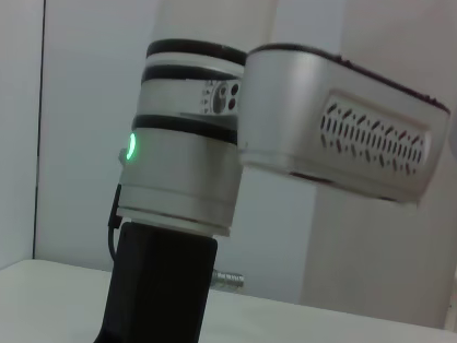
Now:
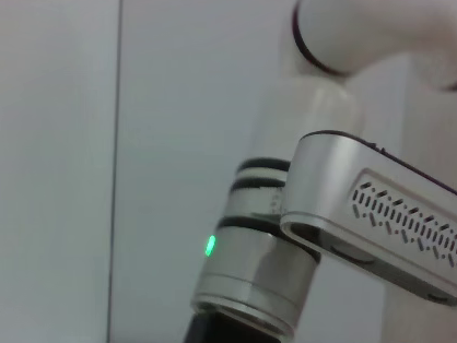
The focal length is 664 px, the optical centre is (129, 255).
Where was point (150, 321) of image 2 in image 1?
[77, 236]
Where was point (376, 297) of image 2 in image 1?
[306, 214]
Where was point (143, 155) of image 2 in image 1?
[73, 56]
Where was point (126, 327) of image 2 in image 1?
[52, 241]
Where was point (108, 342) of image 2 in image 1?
[34, 257]
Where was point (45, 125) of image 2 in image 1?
out of view
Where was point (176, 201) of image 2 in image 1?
[107, 108]
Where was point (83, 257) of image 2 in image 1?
[6, 165]
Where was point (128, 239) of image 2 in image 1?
[55, 149]
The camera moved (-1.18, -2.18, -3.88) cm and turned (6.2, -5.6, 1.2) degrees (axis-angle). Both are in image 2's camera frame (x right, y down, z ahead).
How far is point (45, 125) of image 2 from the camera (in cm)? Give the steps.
In image 1: out of view, so can't triangulate
Depth by eye ~ 78.1 cm
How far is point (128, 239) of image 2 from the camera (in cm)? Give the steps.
In image 1: (55, 149)
Lens distortion: small
With the camera's turn undone = (55, 149) rotated by (-6.2, 5.6, -1.2) degrees = (119, 223)
Parallax in y = 223 - 239 = -16 px
Pixels from centre = 223 - 255 = -32 px
Depth = (focal length * move down - pixels from centre * move ahead) / parallax = (664 * (-2.18) - (-32) * (-3.88)) / (-16) = (-1447.52 - 124.16) / (-16) = -1571.68 / (-16) = 98.2 cm
